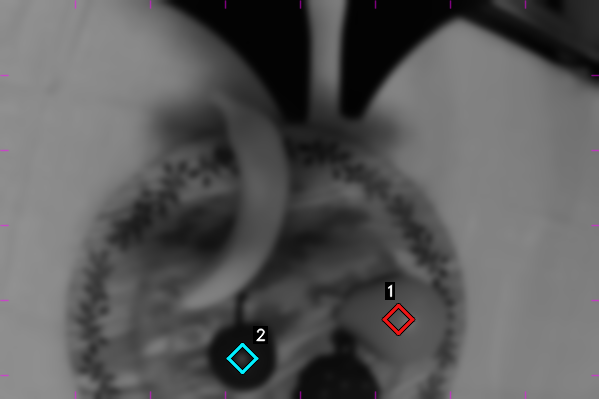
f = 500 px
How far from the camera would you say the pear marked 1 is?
0.322 metres
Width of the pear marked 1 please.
0.070 metres
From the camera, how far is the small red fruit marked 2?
0.312 metres
